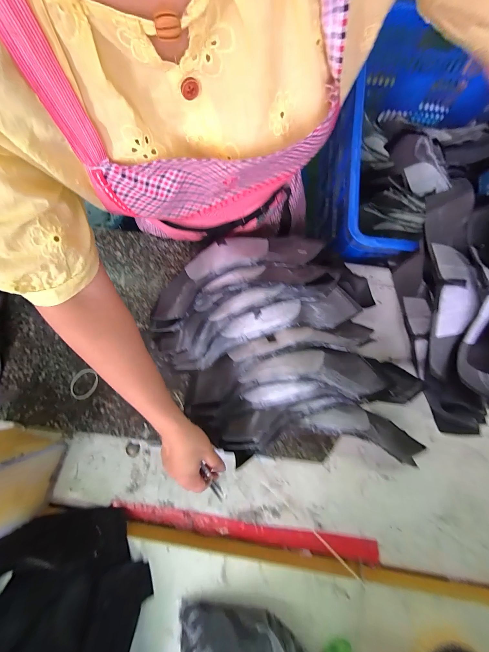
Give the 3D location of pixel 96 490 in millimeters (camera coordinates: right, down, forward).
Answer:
(-252, 279, 425)

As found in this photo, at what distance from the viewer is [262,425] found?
37.6 centimetres

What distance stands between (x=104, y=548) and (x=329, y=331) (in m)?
0.48

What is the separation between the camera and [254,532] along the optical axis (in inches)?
15.91

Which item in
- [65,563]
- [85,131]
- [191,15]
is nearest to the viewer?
[191,15]

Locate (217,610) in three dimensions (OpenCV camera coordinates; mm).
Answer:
(-39, 407, 357)

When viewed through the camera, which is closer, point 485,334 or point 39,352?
point 485,334

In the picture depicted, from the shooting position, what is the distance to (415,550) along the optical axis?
0.40 m

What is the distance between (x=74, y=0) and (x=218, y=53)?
0.08m

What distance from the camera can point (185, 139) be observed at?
0.691ft

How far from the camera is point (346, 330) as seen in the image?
41.5cm

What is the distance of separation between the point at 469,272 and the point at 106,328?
515 millimetres

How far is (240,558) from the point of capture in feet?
1.26

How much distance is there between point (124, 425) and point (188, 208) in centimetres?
36.2

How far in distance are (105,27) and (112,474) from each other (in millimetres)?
531

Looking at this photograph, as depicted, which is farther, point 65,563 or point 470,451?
point 470,451

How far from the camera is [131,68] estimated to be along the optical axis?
0.15 metres

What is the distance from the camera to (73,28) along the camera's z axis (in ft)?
0.42

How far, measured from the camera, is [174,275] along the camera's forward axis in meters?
0.48

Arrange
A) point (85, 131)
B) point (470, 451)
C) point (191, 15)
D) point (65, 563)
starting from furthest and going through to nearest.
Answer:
1. point (470, 451)
2. point (65, 563)
3. point (85, 131)
4. point (191, 15)

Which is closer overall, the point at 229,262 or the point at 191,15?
the point at 191,15

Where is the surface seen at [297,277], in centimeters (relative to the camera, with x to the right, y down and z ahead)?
(8.3, -7.6, 39.4)

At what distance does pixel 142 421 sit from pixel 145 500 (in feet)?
0.43
